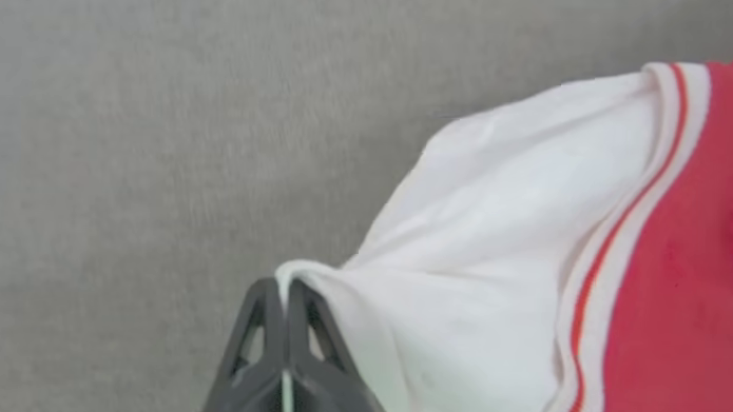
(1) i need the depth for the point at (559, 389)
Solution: About 19 centimeters
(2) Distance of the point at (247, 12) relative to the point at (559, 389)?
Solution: About 24 centimeters
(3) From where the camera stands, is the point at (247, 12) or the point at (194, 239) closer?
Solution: The point at (194, 239)
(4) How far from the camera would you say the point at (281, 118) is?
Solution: About 27 centimeters
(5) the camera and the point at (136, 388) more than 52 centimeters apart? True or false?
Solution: False
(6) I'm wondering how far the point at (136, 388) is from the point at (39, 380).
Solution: About 5 centimeters
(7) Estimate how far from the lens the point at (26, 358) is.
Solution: About 22 centimeters
